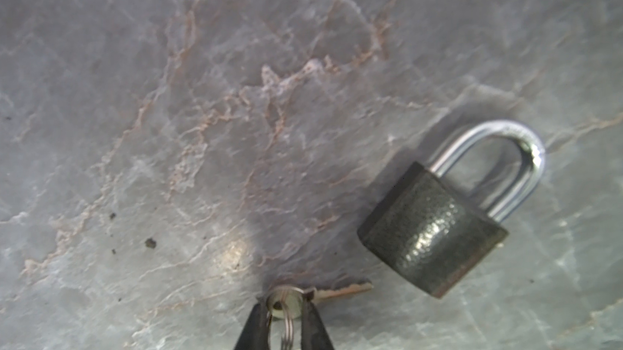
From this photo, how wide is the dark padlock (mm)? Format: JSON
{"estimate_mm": 31}
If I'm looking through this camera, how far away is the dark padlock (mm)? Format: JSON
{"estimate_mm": 72}
